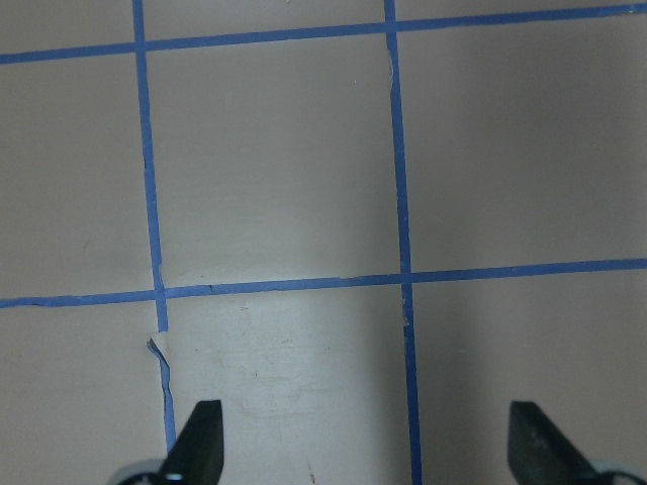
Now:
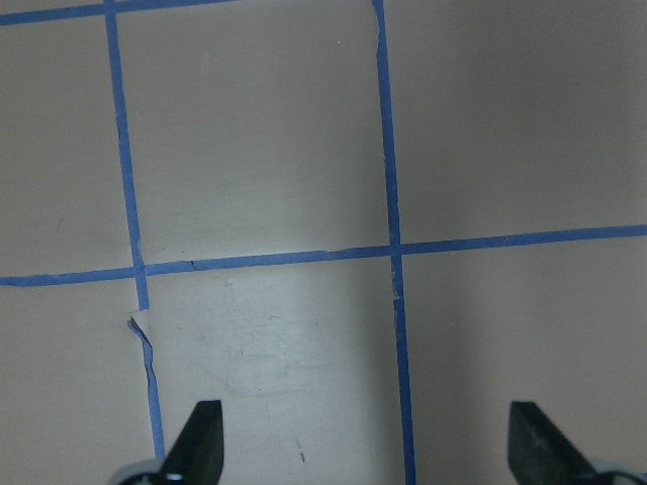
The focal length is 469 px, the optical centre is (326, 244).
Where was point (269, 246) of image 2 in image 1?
[285, 272]
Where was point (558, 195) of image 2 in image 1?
[562, 229]
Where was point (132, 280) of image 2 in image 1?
[153, 302]
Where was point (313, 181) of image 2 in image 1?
[329, 211]
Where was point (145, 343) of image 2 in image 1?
[162, 363]
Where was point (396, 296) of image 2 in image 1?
[406, 323]
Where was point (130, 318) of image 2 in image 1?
[150, 339]
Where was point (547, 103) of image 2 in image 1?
[551, 142]
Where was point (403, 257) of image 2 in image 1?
[413, 285]
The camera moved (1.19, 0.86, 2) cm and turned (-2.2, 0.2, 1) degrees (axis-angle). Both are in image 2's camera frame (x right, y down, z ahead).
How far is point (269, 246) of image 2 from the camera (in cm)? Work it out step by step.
In image 1: (285, 272)
Lens distortion: small
Without the rotation = (285, 272) rotated by (2.2, -0.2, -1) degrees = (284, 255)
Disparity in x = 284 - 269 = 15 px
Pixels from centre = 284 - 326 = -42 px
Depth = (focal length * move right - pixels from centre * move ahead) / disparity = (469 * 1.19 - (-42) * 2) / 15 = (558.11 - (-84)) / 15 = 642.11 / 15 = 42.8 cm
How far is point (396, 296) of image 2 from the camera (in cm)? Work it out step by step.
In image 1: (406, 323)
Lens distortion: small
Without the rotation = (406, 323) rotated by (2.2, -0.2, -1) degrees = (405, 303)
Disparity in x = 405 - 396 = 9 px, too small to triangulate
Depth: about 43.8 cm
